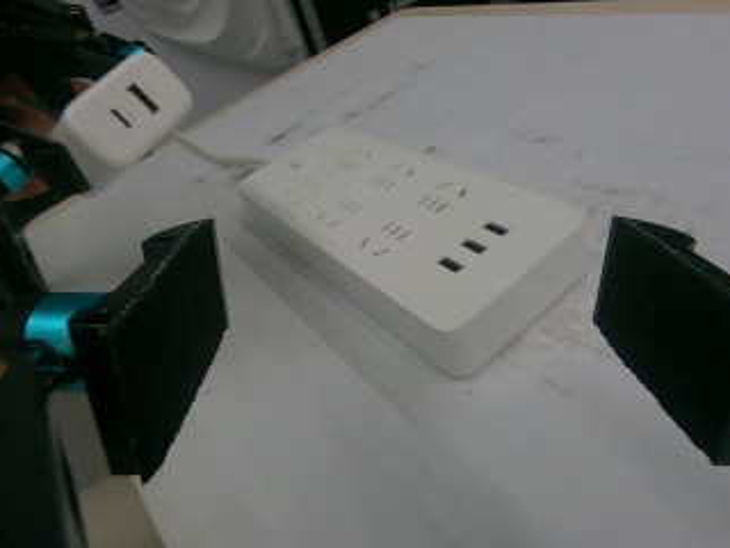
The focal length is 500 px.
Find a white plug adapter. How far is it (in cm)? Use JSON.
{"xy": [117, 119], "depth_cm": 18.0}
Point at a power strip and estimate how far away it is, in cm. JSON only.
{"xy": [450, 250], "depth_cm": 21.8}
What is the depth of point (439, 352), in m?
0.197
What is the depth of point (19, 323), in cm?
7.9
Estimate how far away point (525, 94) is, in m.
0.377
